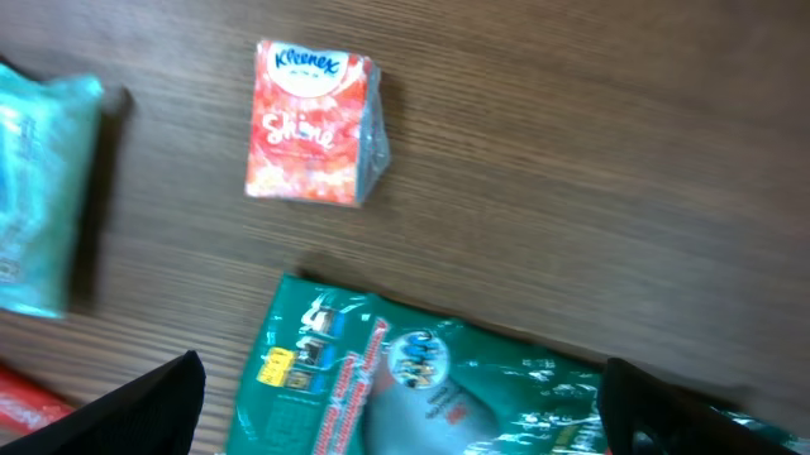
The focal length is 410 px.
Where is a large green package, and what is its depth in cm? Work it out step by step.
Location: (377, 378)
Opposite edges: (247, 365), (585, 365)
Span in pixels = 585 - 247 = 338 px
True span ≈ 18.5 cm
Distance from the camera = focal length · true span / span in pixels = 410 · 18.5 / 338 = 22.4 cm
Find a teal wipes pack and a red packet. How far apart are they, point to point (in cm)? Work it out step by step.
Teal wipes pack: pixel (48, 111), depth ≈ 18.8 cm
Red packet: pixel (319, 158), depth ≈ 18.9 cm
Gap in the image plane ≈ 12.7 cm
Depth gap = 18.9 - 18.8 = 0.1 cm
Total distance = √(gap in the image plane² + depth gap²) = √(12.7² + 0.1²) = 12.7 cm
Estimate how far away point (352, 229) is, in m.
0.220
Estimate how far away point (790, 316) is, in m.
0.224
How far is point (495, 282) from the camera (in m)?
0.223
